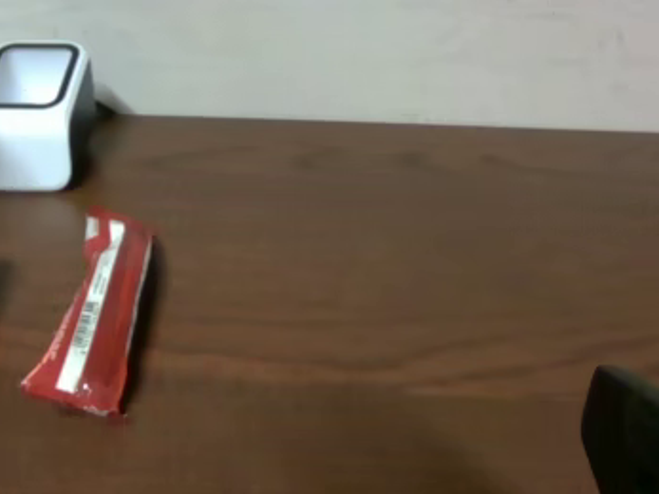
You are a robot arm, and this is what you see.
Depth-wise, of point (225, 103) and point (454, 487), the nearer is point (454, 487).
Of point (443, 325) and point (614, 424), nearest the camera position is point (614, 424).
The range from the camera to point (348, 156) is 550 mm.
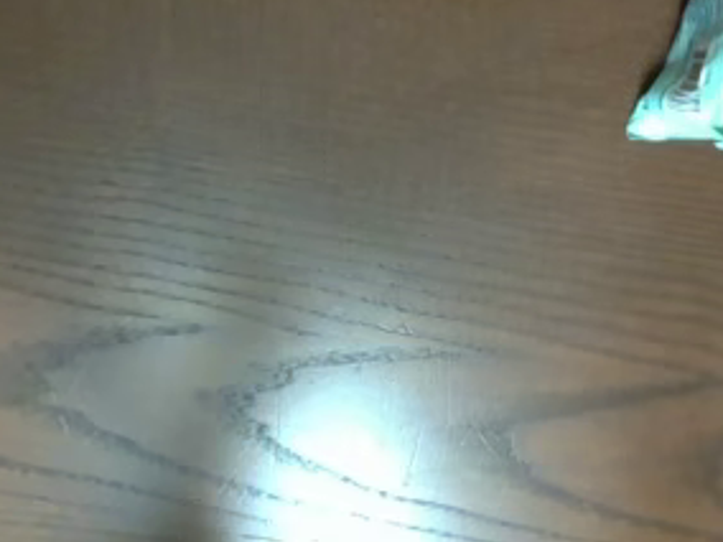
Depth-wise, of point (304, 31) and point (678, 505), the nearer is point (304, 31).
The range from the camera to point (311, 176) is 326 mm.
